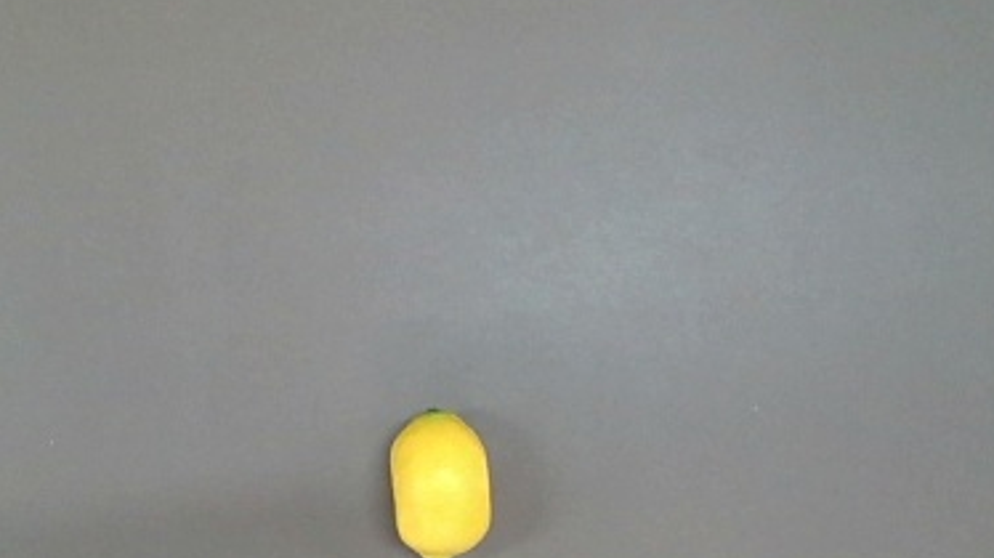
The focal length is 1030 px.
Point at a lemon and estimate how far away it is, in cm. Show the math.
Location: (439, 458)
Opposite edges: (395, 490), (488, 483)
Size in the image = √((488 − 395)² + (490 − 483)²) = 93 px
Real size ≈ 5.4 cm
Depth = focal length × real size ÷ size in the image = 1030 × 5.4 ÷ 93 = 59.8 cm
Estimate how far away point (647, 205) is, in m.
0.633
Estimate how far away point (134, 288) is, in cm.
63.7
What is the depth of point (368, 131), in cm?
62.9
